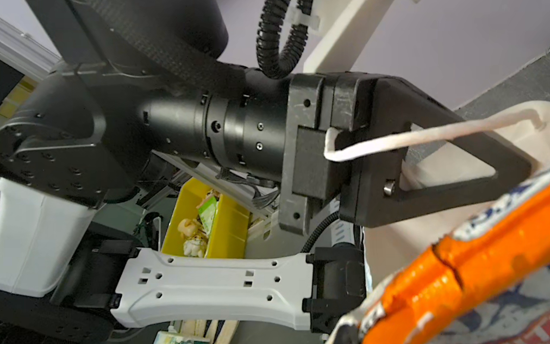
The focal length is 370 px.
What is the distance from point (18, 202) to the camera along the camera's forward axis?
270mm

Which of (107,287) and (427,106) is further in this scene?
(107,287)

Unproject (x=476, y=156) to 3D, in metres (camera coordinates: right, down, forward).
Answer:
(0.093, -0.006, 0.152)

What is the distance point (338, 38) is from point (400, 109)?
0.132ft

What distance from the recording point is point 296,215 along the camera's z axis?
0.529 feet

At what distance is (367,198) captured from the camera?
16.7 centimetres

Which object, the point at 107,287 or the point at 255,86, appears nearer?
the point at 255,86

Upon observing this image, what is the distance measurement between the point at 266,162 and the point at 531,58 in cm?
53.8

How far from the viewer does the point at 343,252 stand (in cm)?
40.5

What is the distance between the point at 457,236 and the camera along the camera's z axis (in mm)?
68

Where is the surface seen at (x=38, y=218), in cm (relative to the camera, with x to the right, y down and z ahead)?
(-14.8, 2.6, 28.0)

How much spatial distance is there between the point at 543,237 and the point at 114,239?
0.43m

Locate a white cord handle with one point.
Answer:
(422, 135)

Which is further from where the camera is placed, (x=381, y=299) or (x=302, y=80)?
(x=302, y=80)

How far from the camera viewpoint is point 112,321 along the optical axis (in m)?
0.42

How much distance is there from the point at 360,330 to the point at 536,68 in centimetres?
55.2

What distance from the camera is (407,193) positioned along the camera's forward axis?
0.555ft

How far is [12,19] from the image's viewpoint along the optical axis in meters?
0.58
